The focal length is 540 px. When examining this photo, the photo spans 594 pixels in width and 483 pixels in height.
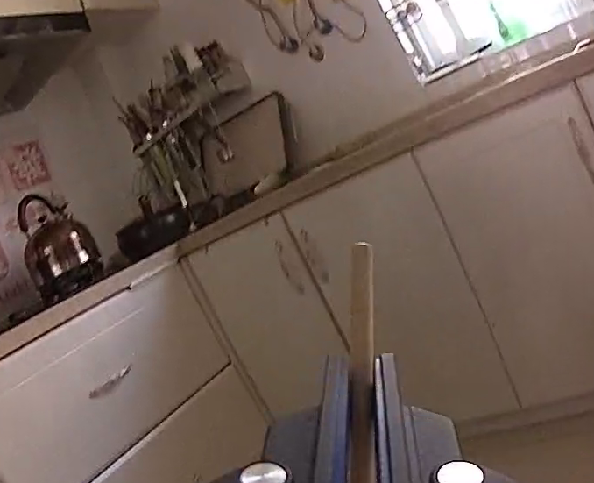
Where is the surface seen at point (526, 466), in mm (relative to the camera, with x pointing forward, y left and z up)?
(1070, -509, -518)

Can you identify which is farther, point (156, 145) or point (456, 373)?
point (156, 145)

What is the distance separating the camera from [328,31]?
167.8 cm

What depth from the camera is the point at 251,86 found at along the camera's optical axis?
73.64 inches

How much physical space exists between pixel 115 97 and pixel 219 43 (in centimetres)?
52.2

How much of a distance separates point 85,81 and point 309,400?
61.91 inches

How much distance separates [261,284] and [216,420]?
1.332 feet

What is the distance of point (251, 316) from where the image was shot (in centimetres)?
148.5

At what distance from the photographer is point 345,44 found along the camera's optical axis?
65.54 inches

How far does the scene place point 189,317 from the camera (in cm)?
149.6

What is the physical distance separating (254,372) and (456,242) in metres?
0.74

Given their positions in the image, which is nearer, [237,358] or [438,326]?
[438,326]

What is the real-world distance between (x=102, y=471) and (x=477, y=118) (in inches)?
44.80

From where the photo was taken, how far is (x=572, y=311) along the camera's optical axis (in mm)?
1039

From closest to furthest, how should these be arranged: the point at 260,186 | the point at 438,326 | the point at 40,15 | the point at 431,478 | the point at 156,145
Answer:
the point at 431,478 → the point at 438,326 → the point at 40,15 → the point at 260,186 → the point at 156,145

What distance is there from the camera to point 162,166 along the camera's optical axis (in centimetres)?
196.1

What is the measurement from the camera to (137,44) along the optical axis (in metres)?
2.03

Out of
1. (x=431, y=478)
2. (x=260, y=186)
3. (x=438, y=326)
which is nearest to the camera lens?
(x=431, y=478)

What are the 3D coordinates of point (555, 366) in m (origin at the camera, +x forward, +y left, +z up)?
(1.101, -0.583, -0.289)

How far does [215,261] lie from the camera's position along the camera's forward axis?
58.27 inches

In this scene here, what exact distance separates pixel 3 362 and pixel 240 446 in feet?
2.37

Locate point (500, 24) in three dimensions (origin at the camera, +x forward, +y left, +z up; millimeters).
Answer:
(1451, -601, 663)

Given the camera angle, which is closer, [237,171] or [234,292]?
[234,292]
